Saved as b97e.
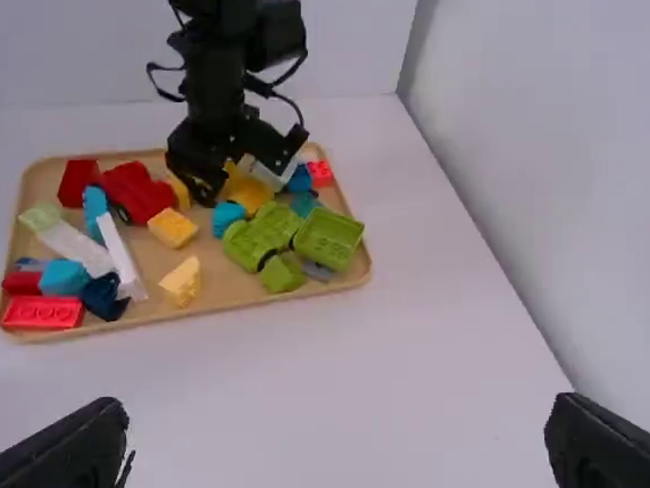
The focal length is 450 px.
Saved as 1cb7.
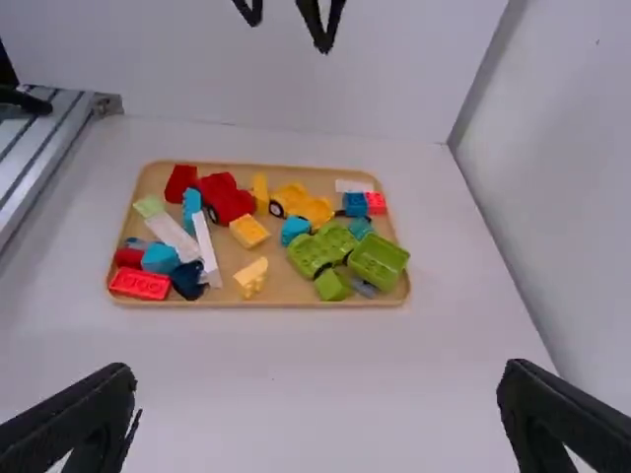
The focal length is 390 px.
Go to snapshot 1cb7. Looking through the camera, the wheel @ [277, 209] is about 56.9 centimeters away.
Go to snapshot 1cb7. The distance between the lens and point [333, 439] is 38.2 centimeters.
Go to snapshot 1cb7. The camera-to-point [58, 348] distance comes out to 40.1 centimeters.
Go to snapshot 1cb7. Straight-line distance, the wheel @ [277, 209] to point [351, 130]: 28.2 centimeters.
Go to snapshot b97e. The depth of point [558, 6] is 46.1 centimeters.
